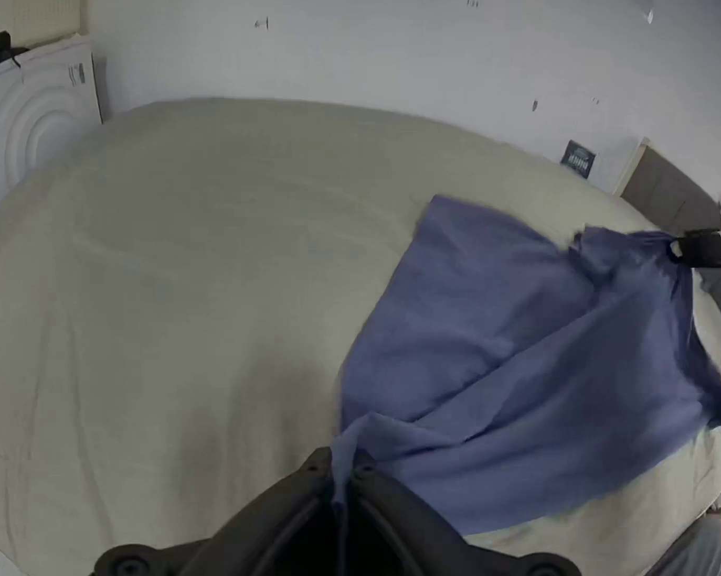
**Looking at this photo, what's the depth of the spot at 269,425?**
15.7 cm.

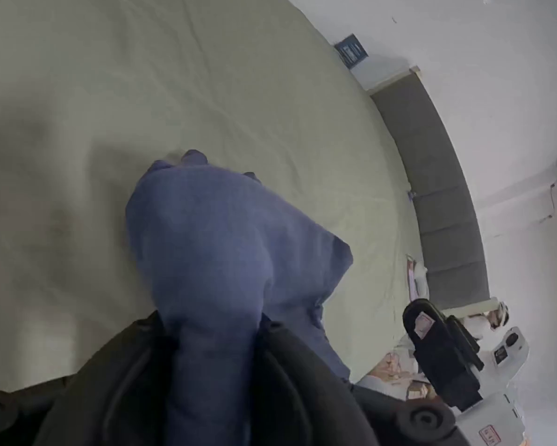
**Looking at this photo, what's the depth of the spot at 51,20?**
10.1 cm.

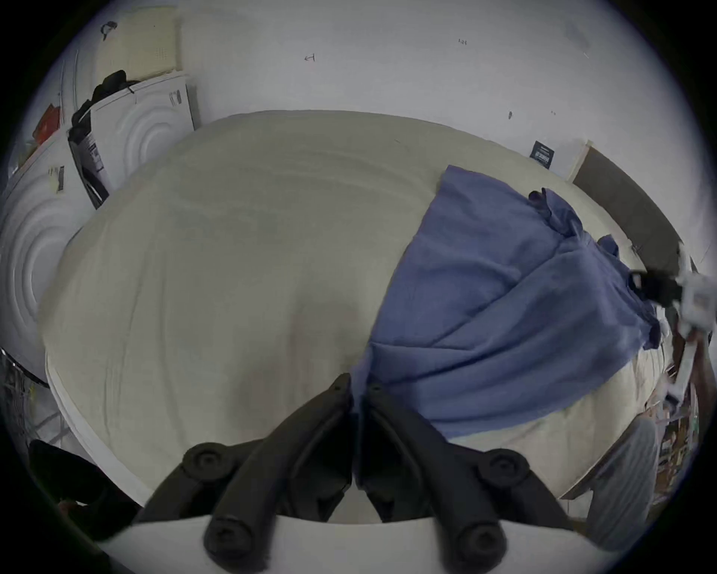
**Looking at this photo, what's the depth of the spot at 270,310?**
14.5 cm.

